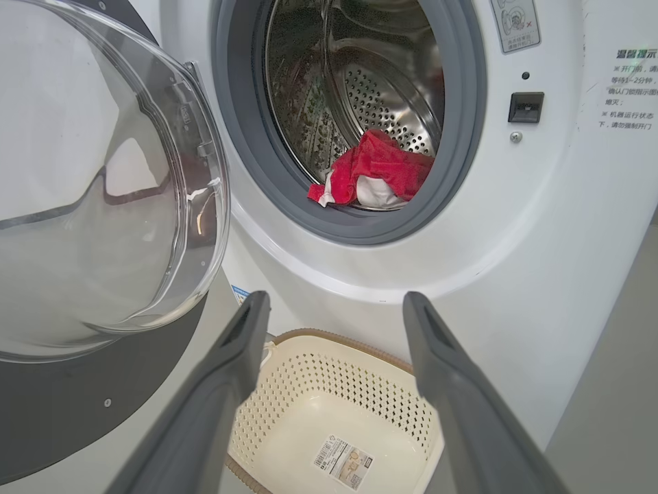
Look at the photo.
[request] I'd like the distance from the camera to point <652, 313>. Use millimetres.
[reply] 647 millimetres
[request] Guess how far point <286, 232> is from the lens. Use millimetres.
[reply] 526 millimetres
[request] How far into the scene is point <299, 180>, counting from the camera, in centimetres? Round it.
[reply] 53 centimetres
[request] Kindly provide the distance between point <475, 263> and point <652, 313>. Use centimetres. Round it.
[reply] 59 centimetres
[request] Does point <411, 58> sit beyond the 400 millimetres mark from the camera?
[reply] yes
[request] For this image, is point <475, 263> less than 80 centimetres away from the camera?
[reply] yes
